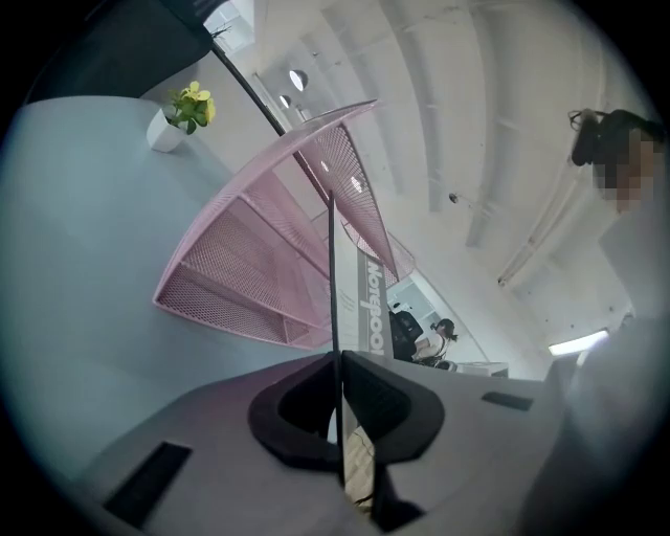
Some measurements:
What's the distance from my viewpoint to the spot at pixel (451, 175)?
2.44 meters
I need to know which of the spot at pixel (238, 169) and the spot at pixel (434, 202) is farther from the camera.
the spot at pixel (434, 202)
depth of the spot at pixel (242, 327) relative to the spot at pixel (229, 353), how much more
0.04 meters
